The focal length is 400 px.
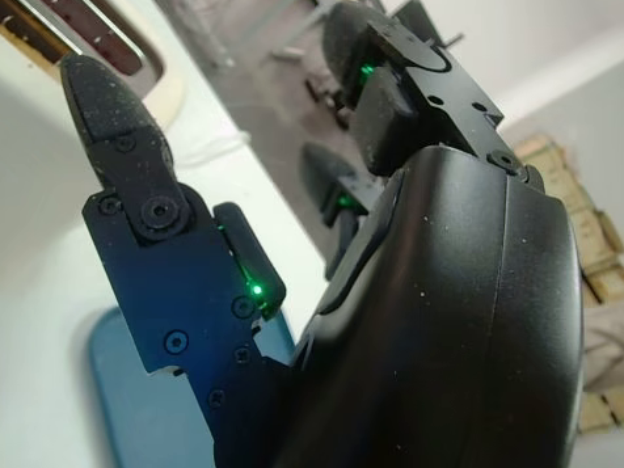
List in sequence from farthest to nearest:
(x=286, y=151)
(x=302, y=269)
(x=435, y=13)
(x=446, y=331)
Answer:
(x=435, y=13) > (x=286, y=151) > (x=302, y=269) > (x=446, y=331)

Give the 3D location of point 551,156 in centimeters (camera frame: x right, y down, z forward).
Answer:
(186.1, -60.1, 311.8)

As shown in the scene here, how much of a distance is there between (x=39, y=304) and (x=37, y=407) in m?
0.066

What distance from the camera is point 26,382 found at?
0.760ft

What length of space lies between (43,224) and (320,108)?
353.2 centimetres

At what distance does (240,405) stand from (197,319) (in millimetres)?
17

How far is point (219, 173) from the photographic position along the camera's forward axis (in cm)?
50.6

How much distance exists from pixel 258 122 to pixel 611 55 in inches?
103.47

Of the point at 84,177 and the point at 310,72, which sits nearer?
the point at 84,177

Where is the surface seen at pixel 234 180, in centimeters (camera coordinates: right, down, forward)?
(-10.5, -7.2, 52.9)

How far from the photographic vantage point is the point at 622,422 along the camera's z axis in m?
3.171

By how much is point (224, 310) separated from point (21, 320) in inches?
9.67

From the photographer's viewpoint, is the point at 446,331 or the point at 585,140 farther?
the point at 585,140

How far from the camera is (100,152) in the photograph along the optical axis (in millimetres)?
79

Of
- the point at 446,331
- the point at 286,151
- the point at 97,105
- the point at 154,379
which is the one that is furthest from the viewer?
the point at 286,151

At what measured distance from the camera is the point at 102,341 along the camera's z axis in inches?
10.88

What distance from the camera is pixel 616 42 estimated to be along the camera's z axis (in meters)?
2.999

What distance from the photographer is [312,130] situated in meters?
3.256

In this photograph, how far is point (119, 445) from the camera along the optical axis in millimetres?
254

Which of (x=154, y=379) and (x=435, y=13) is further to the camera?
(x=435, y=13)

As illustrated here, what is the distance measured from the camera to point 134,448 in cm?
26.0

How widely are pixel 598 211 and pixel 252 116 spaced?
8.940 feet

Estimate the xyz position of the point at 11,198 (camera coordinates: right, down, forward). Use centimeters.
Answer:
(-13.7, -1.6, 17.7)
